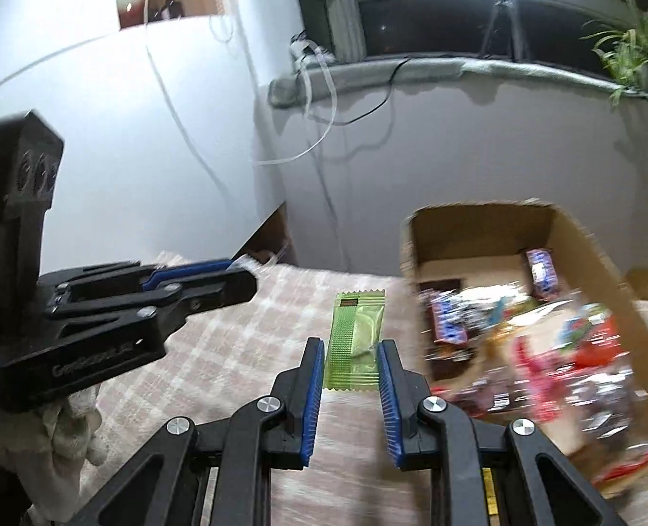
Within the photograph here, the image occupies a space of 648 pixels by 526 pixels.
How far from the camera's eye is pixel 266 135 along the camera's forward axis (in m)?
0.657

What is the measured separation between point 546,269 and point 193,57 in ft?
2.038

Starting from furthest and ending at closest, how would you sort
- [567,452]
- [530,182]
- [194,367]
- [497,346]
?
[530,182] → [194,367] → [497,346] → [567,452]

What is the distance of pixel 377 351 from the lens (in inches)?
4.55

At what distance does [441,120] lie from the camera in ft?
1.600

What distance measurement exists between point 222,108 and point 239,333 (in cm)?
46.7

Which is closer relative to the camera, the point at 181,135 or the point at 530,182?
the point at 181,135

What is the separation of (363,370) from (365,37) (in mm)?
1360

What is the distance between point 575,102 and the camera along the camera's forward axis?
33.4 cm

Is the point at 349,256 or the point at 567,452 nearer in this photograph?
the point at 567,452

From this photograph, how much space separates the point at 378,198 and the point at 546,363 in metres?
0.565

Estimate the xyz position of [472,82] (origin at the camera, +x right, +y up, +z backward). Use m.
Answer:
(0.261, 0.333, -0.415)

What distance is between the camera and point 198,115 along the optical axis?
46.7cm

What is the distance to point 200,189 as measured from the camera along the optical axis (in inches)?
19.94

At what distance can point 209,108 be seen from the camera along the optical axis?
0.486 meters

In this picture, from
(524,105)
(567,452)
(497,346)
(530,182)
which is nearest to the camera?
(567,452)

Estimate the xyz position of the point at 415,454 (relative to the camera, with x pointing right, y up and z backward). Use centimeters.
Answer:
(2.3, -4.9, -6.2)

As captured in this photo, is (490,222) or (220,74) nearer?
(490,222)

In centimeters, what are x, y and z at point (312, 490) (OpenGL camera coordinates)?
(-1.0, -14.4, -14.8)

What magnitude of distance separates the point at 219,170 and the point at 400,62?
403mm

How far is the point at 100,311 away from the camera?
0.100 meters

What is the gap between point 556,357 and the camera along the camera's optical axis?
5.05 inches

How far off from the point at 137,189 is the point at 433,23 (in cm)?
121.6
